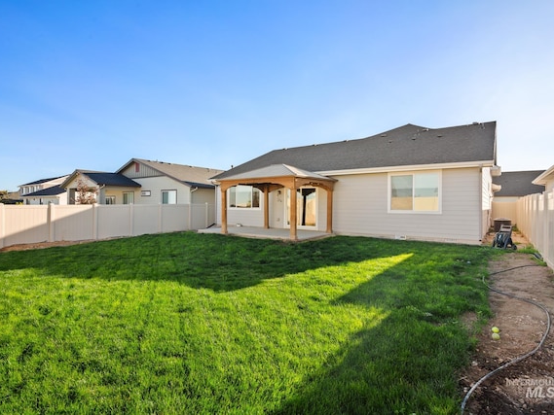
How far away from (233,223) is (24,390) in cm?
1337

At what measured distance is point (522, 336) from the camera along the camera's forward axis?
129 inches

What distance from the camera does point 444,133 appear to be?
12.5 metres

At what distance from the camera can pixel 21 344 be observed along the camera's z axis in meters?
2.76

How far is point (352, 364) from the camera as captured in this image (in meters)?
2.55

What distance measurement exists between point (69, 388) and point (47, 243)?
10217mm

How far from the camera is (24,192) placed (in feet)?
132

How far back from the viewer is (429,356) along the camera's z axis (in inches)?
107

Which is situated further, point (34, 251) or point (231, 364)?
point (34, 251)

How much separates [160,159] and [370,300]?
22399 mm

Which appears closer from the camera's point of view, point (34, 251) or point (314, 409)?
point (314, 409)

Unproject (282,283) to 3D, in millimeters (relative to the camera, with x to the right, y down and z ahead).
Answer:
(98, 1368, 5167)

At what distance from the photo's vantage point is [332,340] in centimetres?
298

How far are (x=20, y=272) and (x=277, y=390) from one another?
6365 millimetres

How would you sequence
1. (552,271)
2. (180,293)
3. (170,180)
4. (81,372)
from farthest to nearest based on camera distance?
1. (170,180)
2. (552,271)
3. (180,293)
4. (81,372)

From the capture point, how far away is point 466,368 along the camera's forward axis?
2.59m

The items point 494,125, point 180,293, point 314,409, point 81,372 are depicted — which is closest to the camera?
point 314,409

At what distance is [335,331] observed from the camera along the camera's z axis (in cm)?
318

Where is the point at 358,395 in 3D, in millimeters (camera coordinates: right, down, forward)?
(602, 1390, 2144)

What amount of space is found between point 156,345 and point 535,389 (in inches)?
129

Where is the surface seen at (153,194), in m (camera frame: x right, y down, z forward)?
(-8.88, -0.90, 20.25)

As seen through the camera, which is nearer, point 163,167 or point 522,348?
point 522,348

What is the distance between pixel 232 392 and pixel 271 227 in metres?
12.2
